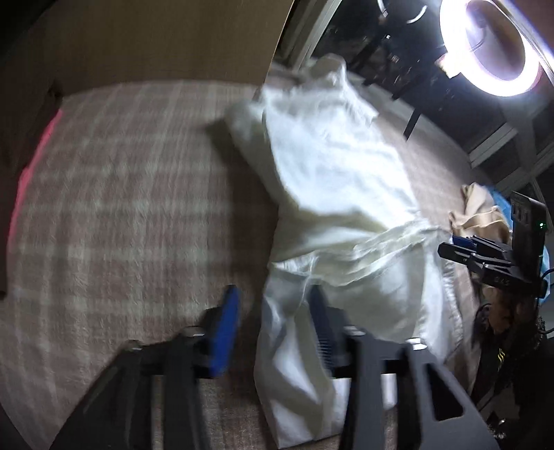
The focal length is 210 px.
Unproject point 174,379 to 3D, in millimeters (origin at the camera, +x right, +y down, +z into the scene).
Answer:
(-31, 46, 48)

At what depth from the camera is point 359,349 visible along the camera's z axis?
0.06m

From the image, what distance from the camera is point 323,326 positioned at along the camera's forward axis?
8.5 centimetres

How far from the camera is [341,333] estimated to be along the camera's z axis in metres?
0.08

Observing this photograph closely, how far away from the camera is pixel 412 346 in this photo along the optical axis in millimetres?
62

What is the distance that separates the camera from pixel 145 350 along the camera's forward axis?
0.203 feet

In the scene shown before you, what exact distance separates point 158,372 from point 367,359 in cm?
7.5

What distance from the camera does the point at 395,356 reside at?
6.0 centimetres

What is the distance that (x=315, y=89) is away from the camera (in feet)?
0.90

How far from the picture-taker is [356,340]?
69 millimetres

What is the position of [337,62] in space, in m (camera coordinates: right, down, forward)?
(0.128, -0.347, 0.321)

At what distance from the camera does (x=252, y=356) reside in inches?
5.64

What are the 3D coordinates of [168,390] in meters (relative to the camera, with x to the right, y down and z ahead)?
(-0.031, 0.047, 0.043)
